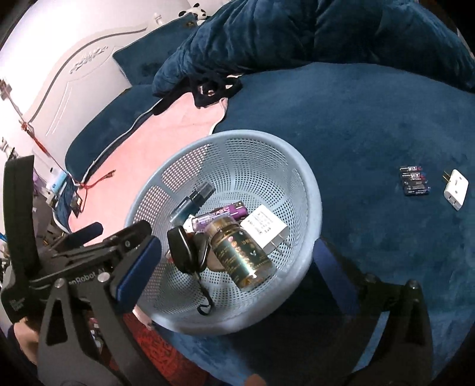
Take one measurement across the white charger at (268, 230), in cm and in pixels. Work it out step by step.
Real size ≈ 5.0 cm
Opposite edges: (251, 212), (280, 243)
Size in pixels = √((280 - 251)² + (243 - 212)²) = 42 px
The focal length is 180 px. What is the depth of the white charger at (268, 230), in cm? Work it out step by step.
Depth = focal length × real size / size in pixels = 180 × 5.0 / 42 = 21.4 cm
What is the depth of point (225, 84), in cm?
51.2
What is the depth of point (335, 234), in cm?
18.7
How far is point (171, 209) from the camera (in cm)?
29.5
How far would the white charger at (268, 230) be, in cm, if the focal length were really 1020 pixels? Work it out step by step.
Depth = focal length × real size / size in pixels = 1020 × 5.0 / 42 = 121.4 cm
